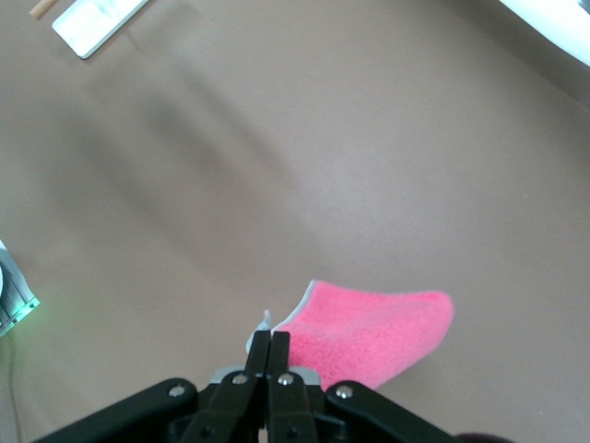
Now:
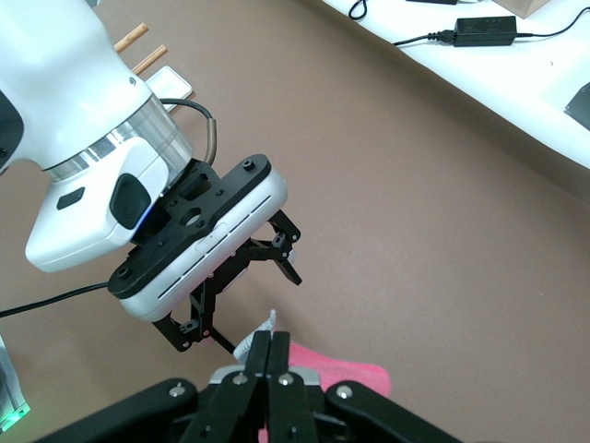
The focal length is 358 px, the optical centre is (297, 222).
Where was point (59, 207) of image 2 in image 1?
moved
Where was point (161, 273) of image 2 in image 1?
moved
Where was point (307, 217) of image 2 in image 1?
[300, 119]
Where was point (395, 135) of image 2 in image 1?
[395, 31]
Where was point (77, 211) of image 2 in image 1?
moved
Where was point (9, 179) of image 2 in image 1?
out of view
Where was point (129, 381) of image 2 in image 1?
[130, 278]
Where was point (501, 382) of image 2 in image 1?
[478, 276]
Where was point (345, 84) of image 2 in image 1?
out of view
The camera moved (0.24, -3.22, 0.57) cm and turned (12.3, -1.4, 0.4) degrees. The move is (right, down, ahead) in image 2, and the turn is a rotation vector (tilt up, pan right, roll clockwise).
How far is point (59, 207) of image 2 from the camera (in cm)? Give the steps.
Match in image 1: it moved, so can't triangulate
Depth by eye: about 22.6 cm
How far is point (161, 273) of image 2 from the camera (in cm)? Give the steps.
Match in image 1: it moved, so can't triangulate
Depth by eye: about 23.8 cm
